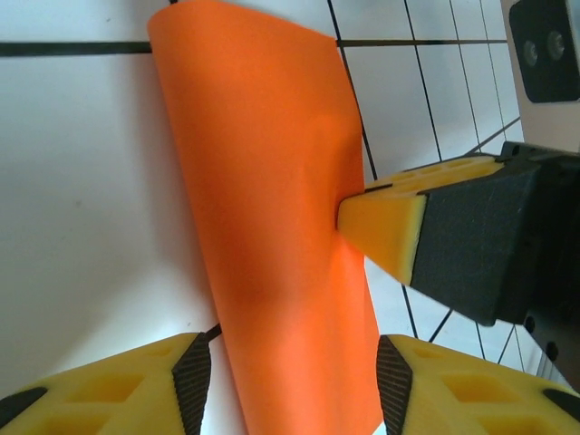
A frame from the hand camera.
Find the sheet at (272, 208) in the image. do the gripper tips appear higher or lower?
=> lower
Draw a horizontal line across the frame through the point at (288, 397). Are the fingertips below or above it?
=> above
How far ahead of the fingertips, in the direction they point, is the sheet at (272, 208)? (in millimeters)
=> 37
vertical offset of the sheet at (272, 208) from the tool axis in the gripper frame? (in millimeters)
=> 24 up
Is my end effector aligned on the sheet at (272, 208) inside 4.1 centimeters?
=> yes
